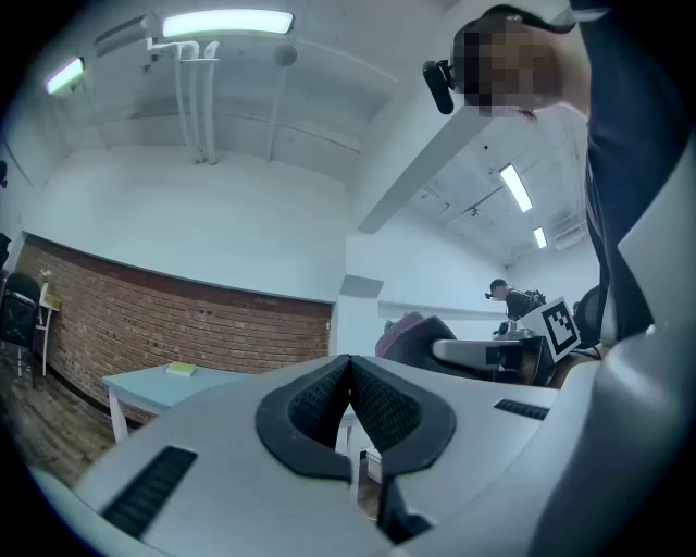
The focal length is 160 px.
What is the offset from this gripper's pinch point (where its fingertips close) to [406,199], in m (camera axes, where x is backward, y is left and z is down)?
(-1.175, -0.487, -0.665)

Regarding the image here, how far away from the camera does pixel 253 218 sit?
1445 mm

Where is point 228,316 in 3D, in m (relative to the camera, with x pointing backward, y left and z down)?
(-1.181, 0.997, 0.373)

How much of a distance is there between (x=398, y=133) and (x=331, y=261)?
52.56 inches

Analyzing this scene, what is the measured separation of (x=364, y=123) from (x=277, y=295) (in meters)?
2.193

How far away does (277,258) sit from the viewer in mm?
1412

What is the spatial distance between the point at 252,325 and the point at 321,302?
0.655 meters

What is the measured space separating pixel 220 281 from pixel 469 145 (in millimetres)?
3189

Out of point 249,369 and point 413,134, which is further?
point 249,369

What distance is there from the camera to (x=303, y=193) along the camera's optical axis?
71.85 inches

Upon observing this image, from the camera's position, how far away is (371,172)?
1512mm

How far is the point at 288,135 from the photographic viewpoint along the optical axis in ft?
5.168

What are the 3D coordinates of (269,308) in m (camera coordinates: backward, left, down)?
(-1.351, 0.693, 0.325)

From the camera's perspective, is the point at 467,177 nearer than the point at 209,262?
No

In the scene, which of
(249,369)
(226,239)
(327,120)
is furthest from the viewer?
(327,120)

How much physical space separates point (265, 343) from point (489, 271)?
15.229 ft

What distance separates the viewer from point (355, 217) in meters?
1.747

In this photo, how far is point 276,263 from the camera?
4.554ft

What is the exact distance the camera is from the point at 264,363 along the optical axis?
1161mm

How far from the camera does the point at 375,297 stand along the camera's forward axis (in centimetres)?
160.3

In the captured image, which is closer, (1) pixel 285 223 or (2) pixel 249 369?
(2) pixel 249 369

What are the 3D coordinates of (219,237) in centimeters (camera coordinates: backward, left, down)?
(-123.7, 114.9, -30.4)

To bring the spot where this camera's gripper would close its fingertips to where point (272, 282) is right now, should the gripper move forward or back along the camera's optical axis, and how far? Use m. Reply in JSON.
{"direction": "forward", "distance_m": 1.207}

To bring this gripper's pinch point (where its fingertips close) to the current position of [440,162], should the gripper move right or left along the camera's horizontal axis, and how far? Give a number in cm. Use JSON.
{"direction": "right", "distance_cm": 63.7}

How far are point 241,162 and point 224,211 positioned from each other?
0.832 m

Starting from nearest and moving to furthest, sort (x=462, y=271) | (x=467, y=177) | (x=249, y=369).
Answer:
(x=249, y=369) → (x=467, y=177) → (x=462, y=271)

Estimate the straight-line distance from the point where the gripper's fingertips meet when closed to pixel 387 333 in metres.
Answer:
0.103
